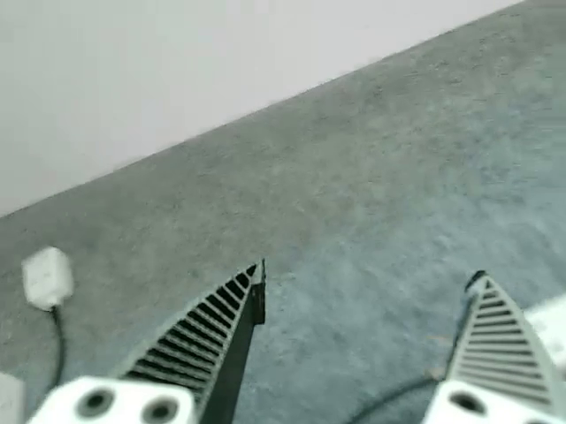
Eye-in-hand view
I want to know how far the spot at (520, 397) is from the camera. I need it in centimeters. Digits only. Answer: 7.8
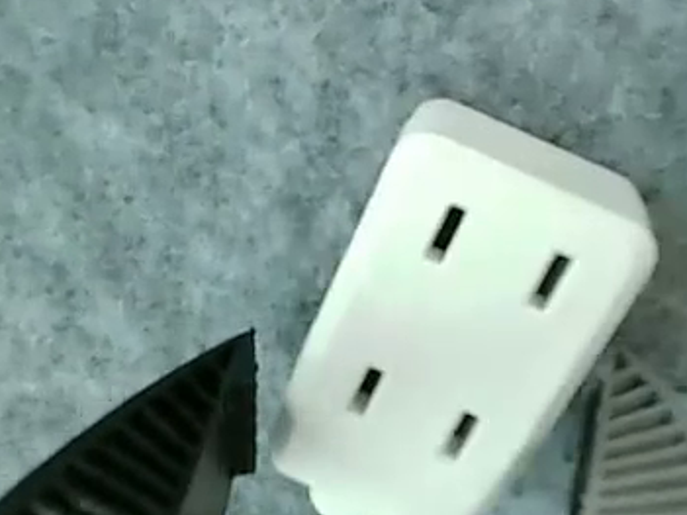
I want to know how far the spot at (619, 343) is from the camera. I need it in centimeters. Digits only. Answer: 11.6
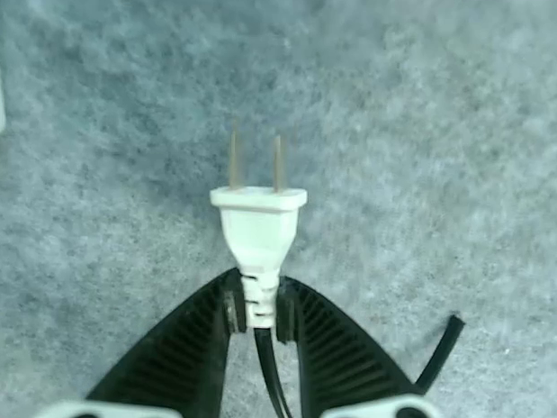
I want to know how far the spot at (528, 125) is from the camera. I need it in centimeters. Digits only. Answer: 11.9
